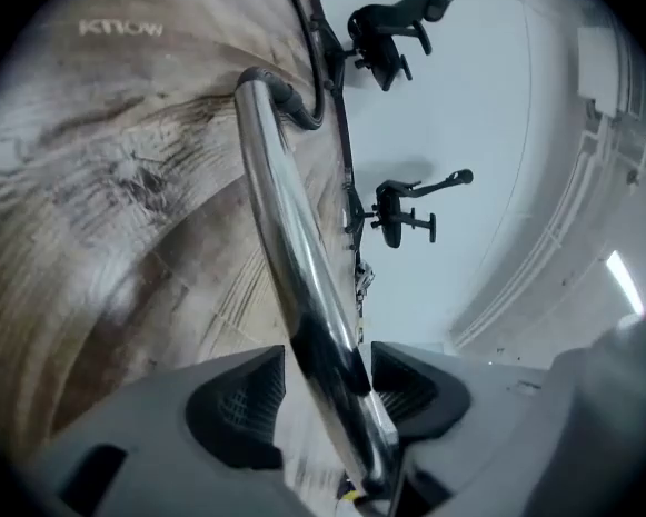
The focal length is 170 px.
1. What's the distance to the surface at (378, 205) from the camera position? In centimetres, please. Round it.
144 centimetres
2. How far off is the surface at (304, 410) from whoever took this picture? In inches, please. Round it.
14 inches
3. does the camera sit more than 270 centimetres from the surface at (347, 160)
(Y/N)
N
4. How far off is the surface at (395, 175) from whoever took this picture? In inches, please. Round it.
63 inches
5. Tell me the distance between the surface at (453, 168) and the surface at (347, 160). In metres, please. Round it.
1.13 metres
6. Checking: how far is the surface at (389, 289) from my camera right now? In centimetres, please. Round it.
284 centimetres
